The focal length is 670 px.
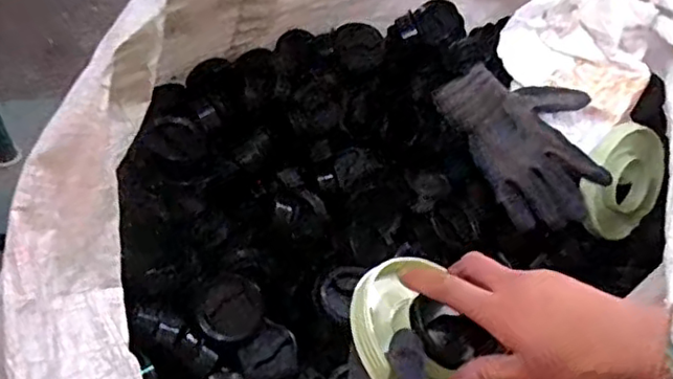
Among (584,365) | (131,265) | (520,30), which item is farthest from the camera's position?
(520,30)

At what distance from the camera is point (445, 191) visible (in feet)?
2.580

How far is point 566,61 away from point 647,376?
496 mm

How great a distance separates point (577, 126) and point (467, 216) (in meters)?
0.158

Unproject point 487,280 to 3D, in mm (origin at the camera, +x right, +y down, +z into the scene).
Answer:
(104, 62, 460)

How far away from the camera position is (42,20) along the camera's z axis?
153.7 cm

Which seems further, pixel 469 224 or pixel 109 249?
pixel 469 224

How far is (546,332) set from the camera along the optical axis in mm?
416

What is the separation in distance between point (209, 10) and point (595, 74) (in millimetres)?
443

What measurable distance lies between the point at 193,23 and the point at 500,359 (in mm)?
470

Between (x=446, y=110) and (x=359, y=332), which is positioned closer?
(x=359, y=332)

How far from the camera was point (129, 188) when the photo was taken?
681 millimetres

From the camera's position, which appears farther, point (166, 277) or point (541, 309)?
point (166, 277)

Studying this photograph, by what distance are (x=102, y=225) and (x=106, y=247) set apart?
24 mm

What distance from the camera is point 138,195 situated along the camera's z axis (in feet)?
2.242

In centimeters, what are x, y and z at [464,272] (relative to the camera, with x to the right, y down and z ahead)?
(9.1, 5.9, 47.6)

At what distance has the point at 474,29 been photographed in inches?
36.53

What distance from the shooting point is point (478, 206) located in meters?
0.797

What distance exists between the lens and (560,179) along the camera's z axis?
2.368 feet

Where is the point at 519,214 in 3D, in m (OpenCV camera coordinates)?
(0.201, 0.027, 0.733)

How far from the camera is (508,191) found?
0.736 metres

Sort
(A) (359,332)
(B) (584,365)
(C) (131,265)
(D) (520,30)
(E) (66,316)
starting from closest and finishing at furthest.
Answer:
(B) (584,365)
(A) (359,332)
(E) (66,316)
(C) (131,265)
(D) (520,30)

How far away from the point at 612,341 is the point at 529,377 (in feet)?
0.180
